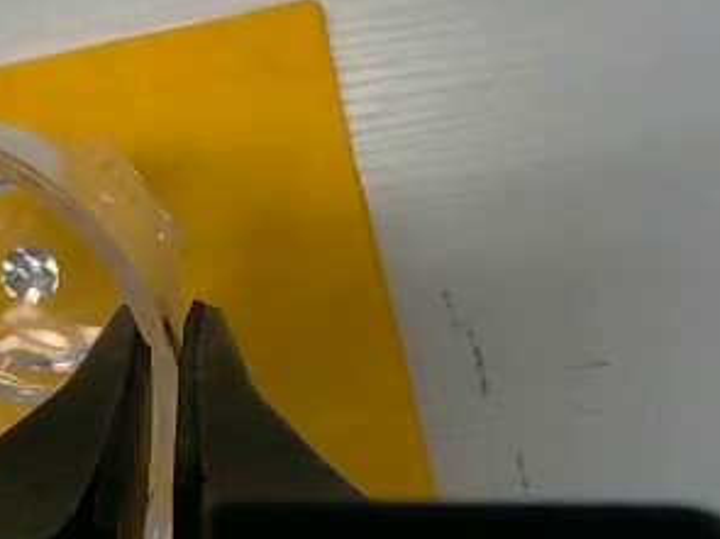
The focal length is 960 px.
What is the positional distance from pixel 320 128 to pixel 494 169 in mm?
52

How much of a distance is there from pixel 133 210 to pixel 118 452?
0.627 feet

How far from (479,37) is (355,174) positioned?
2.11 inches

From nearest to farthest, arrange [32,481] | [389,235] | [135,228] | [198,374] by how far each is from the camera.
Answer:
[32,481]
[198,374]
[135,228]
[389,235]

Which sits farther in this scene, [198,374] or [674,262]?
[674,262]

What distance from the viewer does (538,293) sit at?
0.29 meters

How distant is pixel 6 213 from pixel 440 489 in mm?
150

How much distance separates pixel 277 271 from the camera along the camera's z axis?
28.3 centimetres

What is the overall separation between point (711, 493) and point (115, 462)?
252mm

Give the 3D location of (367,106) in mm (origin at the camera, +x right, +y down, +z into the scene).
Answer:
(2, -48, 283)

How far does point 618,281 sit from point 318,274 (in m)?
0.09

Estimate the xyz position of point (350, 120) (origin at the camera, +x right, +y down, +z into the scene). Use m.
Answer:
(-0.003, -0.044, 0.283)

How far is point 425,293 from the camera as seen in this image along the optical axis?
11.37 inches

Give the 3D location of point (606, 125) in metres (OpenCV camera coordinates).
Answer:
(0.070, -0.042, 0.288)

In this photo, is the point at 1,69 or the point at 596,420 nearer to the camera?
the point at 1,69

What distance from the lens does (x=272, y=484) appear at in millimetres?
80

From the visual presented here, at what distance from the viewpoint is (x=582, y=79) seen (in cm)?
28.7

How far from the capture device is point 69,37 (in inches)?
10.84

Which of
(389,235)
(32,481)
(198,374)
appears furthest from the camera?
(389,235)

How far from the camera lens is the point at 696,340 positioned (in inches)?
11.63

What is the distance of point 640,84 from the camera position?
0.29 m

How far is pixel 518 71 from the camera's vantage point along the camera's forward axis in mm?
285

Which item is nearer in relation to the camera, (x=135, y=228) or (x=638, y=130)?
(x=135, y=228)
